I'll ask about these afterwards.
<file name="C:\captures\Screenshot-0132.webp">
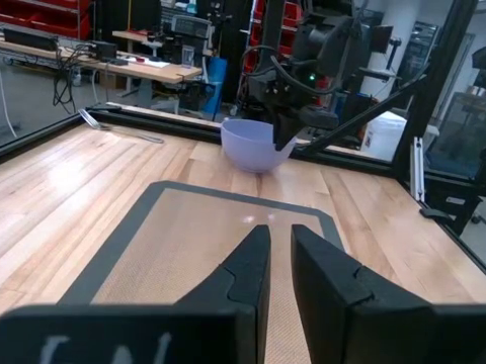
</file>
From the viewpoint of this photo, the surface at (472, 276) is 44.5 centimetres away.
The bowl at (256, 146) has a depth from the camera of 59.7 centimetres.
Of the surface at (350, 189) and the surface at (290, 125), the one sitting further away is the surface at (350, 189).
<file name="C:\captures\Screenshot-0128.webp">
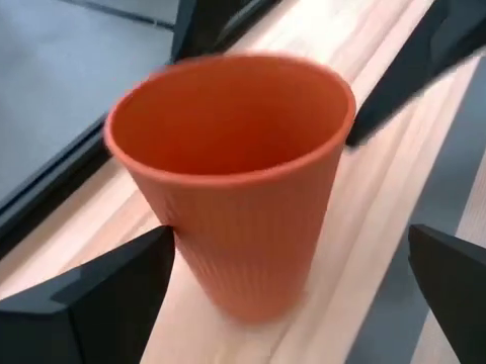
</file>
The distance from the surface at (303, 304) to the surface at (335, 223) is 5.3 centimetres.
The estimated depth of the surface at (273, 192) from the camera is 8.9 centimetres.
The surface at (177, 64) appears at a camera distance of 14.5 centimetres.
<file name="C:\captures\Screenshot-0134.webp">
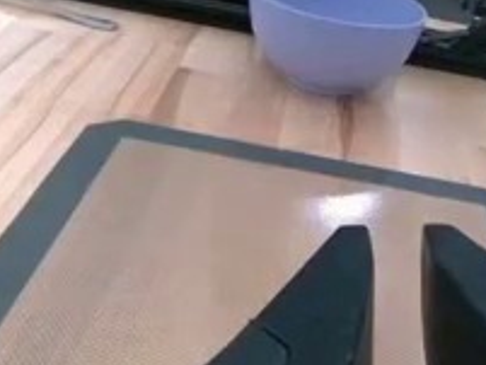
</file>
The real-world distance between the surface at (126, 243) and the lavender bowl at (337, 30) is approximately 25.7 centimetres.
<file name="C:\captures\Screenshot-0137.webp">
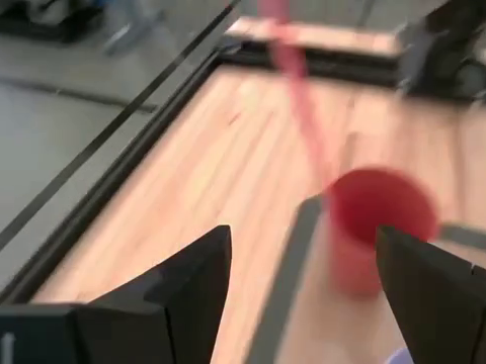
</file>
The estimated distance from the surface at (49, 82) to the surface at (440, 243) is 252.4 centimetres.
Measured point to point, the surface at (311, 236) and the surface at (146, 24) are 278.8 centimetres apart.
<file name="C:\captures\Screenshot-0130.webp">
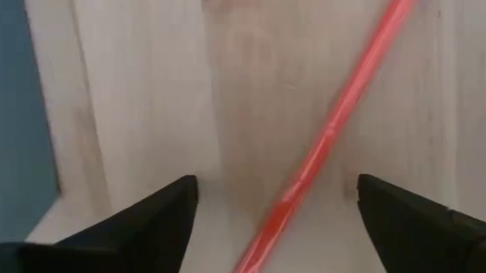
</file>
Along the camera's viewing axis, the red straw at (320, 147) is 11.4 centimetres out.
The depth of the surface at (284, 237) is 11.7 centimetres.
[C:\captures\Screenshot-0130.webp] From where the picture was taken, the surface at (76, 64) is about 11.1 centimetres away.
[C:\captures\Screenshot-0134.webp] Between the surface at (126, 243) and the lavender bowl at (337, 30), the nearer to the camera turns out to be the surface at (126, 243).
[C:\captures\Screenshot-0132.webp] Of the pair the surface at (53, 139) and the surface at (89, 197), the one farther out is the surface at (53, 139).
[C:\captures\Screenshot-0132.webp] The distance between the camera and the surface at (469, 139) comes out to 279.7 centimetres.
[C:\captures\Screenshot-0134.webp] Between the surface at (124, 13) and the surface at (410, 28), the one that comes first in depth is the surface at (410, 28).
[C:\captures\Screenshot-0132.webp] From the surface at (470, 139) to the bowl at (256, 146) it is 296.1 centimetres.
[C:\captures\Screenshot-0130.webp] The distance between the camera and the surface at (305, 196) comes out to 11.6 centimetres.
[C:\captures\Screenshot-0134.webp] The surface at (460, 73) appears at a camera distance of 74.5 centimetres.
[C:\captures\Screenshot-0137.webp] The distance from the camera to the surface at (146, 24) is 266.3 centimetres.
